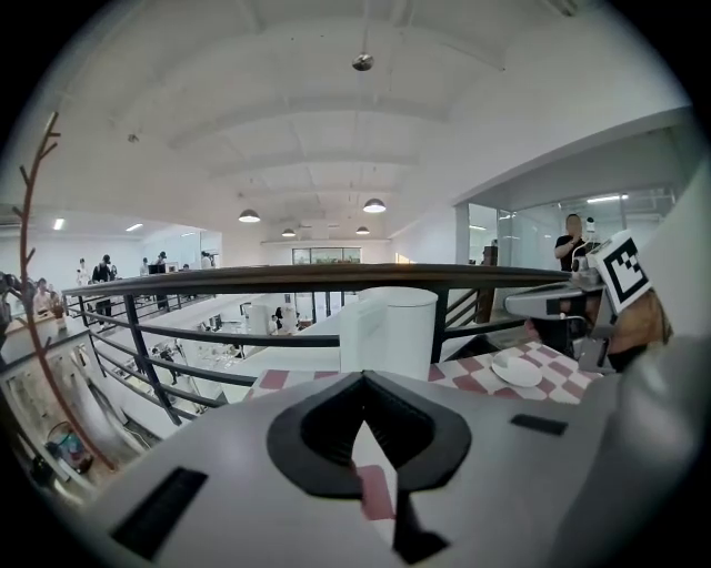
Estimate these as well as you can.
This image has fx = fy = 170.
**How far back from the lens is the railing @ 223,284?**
roughly 16.9 in

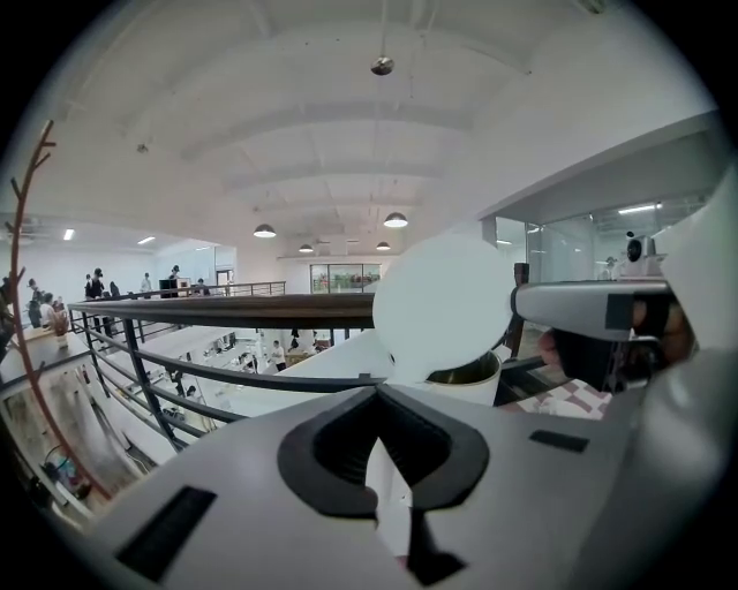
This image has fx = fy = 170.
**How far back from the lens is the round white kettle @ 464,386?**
roughly 5.4 in

